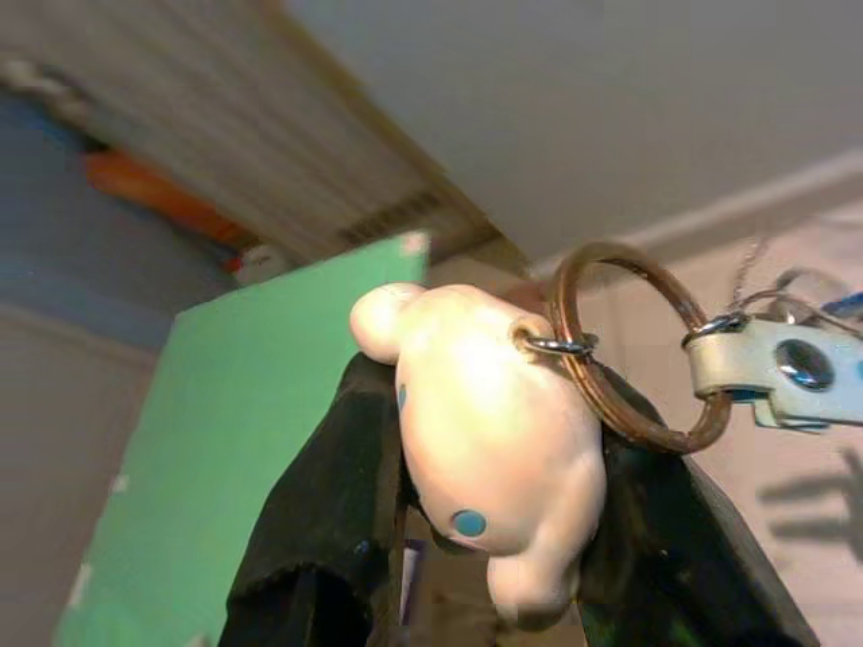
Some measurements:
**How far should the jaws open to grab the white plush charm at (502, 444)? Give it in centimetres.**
Something like 2.3 centimetres.

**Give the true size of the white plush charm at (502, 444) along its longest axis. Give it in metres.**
Looks like 0.044 metres.

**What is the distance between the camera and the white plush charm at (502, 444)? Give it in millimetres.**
The camera is 62 millimetres from the white plush charm at (502, 444).

